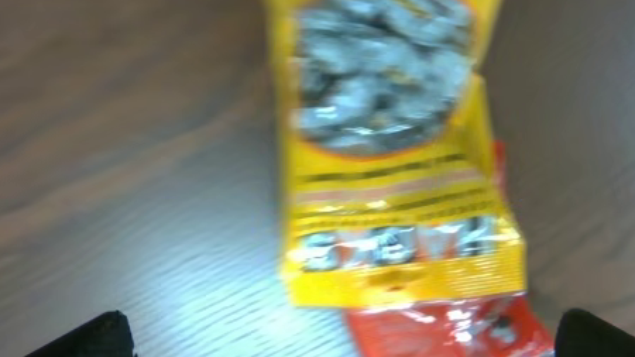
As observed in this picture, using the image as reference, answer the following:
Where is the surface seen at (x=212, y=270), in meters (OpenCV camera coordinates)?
(-0.056, 0.050, 0.250)

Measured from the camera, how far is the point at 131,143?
0.225 metres

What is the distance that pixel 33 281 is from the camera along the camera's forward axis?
24.2 cm

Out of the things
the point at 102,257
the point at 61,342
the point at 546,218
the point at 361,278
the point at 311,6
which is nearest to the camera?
the point at 61,342

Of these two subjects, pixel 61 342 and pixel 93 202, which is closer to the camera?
pixel 61 342

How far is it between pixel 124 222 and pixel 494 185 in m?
0.183

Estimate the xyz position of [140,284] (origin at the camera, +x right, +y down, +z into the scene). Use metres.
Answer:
(-0.094, 0.057, 0.249)

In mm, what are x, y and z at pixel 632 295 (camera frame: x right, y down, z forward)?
(206, 77, 287)

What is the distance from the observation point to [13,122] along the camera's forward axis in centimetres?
21.6

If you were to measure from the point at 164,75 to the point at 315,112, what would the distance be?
0.075 m

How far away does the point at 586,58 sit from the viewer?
0.234 m

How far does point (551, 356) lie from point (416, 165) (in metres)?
0.162

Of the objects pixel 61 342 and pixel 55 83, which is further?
pixel 55 83

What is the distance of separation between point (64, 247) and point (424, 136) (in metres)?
0.188

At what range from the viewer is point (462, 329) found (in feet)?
0.837

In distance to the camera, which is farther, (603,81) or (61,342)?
(603,81)

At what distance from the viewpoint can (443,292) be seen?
0.721 ft

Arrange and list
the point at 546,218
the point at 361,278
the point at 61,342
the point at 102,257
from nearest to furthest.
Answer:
the point at 61,342, the point at 361,278, the point at 102,257, the point at 546,218

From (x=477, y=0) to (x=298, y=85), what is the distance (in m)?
0.087

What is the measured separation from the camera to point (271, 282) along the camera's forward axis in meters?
0.256

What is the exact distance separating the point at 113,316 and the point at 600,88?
255mm

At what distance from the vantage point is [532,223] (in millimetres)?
262

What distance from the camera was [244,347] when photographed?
0.879 feet
